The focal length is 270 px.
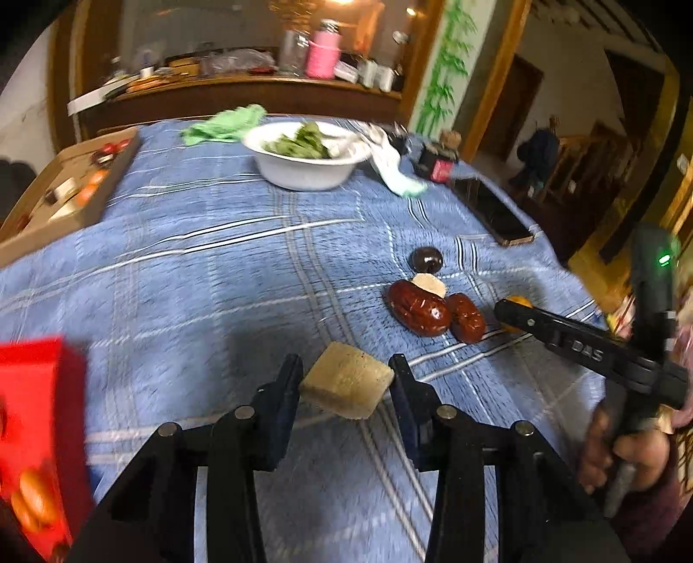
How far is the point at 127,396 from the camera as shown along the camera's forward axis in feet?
0.377

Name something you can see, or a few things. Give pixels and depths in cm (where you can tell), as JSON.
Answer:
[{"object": "blue plaid cloth", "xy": [225, 259], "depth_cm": 19.9}, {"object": "dark round fruit", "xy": [426, 259], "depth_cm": 22.7}, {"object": "orange fruit", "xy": [522, 300]}, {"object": "red box", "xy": [38, 432]}]

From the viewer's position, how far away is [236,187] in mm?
269

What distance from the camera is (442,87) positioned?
662 mm

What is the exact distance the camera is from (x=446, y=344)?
191mm

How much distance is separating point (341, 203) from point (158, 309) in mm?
205

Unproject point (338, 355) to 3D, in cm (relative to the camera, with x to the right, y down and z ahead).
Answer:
(-0.3, 2.6, 10.7)

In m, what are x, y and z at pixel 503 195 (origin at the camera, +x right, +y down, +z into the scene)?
(0.275, -0.168, 0.383)

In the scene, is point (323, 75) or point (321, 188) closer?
point (321, 188)

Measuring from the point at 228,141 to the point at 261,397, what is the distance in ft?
1.394

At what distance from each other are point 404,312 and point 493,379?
92 mm

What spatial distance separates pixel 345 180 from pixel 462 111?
0.745 meters

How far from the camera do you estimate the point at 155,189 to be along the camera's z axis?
248 millimetres

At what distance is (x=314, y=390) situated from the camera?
10.0cm

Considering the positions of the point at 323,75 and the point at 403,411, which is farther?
the point at 323,75

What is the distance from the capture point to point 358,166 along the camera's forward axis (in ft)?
1.182

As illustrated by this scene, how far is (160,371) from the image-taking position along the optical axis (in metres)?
0.132

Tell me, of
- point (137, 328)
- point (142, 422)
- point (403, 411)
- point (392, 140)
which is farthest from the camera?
point (392, 140)
